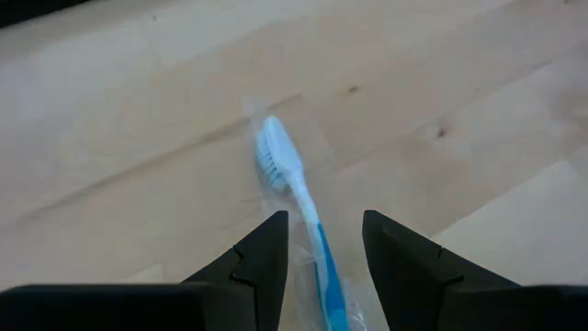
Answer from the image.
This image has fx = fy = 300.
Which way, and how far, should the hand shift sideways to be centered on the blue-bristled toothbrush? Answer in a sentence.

My estimate is 1.7 cm left.

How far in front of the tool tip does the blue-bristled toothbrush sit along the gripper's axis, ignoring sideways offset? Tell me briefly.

Looks like 2.3 cm.

